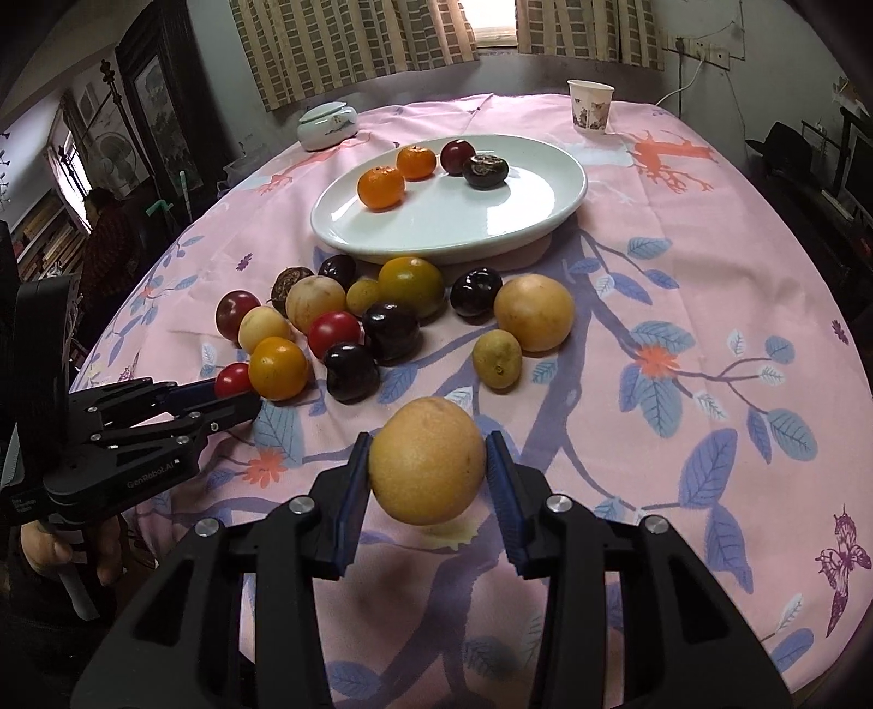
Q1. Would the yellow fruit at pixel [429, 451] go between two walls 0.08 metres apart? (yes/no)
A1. yes

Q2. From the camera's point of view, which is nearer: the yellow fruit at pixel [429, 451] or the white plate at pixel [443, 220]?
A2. yellow fruit

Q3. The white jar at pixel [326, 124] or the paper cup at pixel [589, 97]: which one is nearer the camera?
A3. paper cup

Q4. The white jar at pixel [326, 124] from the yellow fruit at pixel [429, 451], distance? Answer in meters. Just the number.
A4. 0.693

